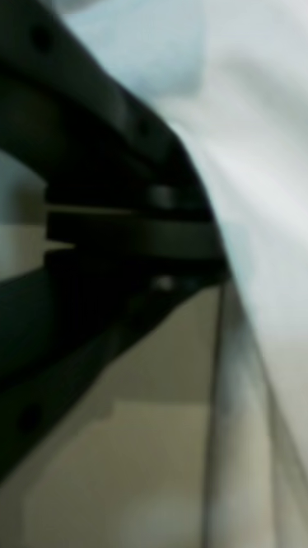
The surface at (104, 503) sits 155 mm from the camera.
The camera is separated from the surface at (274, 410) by 130 mm.
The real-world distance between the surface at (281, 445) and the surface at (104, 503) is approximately 63 mm.
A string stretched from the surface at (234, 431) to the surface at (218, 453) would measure 10 mm.
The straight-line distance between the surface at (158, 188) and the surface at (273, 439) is 83 mm.
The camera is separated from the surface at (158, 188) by 96 mm.
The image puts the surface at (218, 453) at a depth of 138 mm.
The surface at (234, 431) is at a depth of 134 mm.
